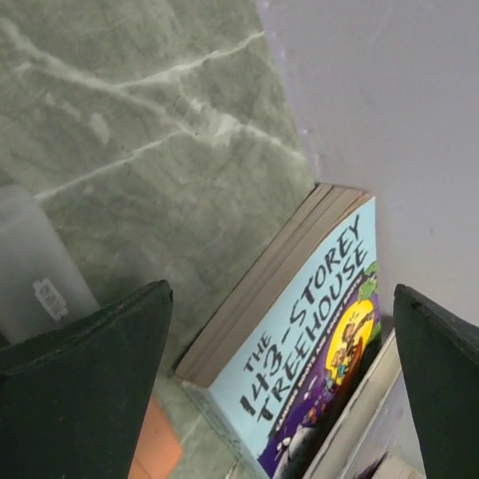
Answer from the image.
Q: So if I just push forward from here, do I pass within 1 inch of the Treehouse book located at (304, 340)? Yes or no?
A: No.
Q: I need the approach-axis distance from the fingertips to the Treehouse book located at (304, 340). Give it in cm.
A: 2.0
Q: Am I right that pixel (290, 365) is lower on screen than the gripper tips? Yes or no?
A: Yes.
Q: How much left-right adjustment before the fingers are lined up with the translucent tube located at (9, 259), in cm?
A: left: 6.7
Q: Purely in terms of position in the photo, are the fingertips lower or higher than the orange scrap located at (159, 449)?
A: Higher.
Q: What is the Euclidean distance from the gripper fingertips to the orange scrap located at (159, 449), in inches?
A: 2.9
